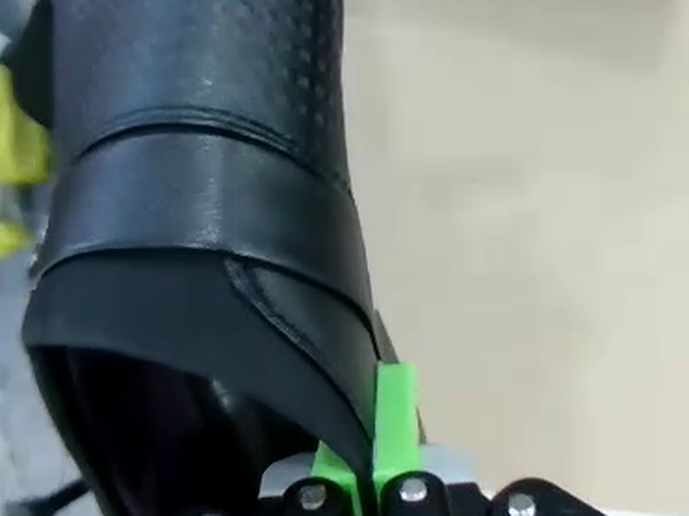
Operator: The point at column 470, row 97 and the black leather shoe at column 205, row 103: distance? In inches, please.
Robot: 11.3 in
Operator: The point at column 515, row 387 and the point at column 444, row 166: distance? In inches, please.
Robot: 5.4 in
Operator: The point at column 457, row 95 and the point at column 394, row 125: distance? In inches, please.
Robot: 1.6 in
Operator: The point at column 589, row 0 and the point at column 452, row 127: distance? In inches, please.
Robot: 4.6 in
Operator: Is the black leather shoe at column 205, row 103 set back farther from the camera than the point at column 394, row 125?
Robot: nope
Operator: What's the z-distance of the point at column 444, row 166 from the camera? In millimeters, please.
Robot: About 385 mm.
